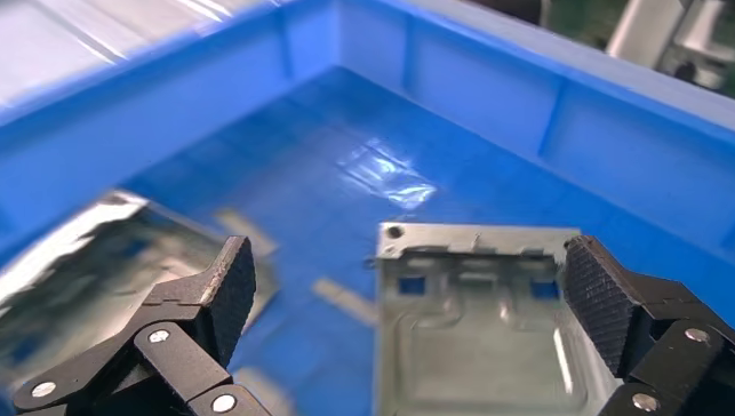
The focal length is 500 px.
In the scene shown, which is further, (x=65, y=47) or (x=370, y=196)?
(x=65, y=47)

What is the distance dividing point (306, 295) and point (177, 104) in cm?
15.7

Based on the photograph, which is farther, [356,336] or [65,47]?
[65,47]

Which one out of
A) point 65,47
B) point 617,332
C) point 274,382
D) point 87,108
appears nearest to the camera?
point 617,332

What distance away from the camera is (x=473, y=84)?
1.122ft

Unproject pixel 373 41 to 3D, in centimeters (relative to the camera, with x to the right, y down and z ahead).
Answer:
(0.5, -12.7, 38.3)

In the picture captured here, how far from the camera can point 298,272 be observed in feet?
0.90

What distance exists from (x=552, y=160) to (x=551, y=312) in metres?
0.12

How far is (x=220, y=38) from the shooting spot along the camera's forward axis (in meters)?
0.33

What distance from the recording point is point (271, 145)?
35.0 centimetres

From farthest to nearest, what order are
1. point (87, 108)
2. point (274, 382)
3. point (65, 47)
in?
1. point (65, 47)
2. point (87, 108)
3. point (274, 382)

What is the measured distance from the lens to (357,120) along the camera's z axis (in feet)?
1.22

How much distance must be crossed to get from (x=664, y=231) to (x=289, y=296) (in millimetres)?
231

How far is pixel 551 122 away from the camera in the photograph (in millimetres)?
316

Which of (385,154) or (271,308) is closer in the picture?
(271,308)

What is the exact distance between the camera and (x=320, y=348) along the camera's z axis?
0.24m

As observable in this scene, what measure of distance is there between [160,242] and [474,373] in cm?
17.9

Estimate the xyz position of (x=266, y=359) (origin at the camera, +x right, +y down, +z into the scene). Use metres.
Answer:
(-0.048, 0.073, 0.238)

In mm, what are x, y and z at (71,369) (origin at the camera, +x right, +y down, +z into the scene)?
(-55, 30, 93)

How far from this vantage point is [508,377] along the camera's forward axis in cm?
22.6

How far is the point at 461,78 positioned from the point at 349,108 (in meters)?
0.09

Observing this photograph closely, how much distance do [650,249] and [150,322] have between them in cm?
28.6

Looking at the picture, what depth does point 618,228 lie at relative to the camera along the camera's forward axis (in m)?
0.30
